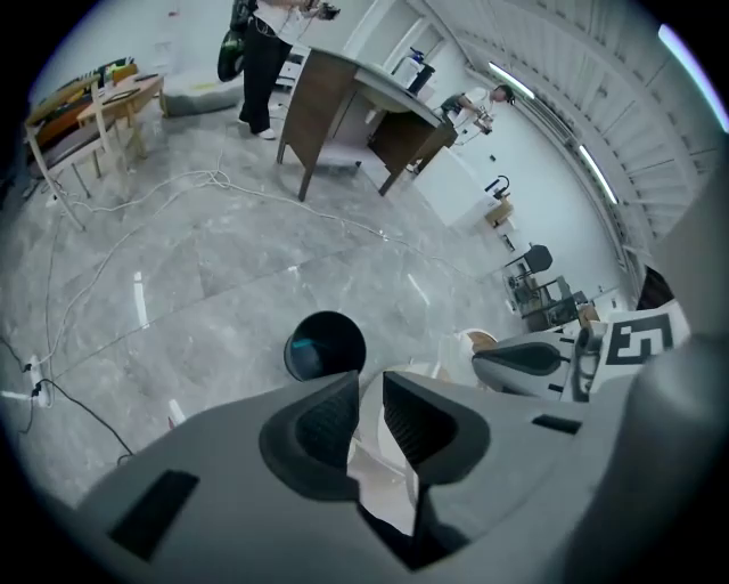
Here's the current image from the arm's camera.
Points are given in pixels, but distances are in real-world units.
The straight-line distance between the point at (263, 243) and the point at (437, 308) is 107.9 cm.
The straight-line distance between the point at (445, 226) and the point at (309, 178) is 152.1 cm.
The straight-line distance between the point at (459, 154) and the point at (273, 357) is 541.1 cm.
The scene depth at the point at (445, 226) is 174.0 cm.
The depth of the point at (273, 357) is 55.1 cm.
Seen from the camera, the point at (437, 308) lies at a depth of 110.1 cm.
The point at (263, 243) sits 69.3 cm from the camera.
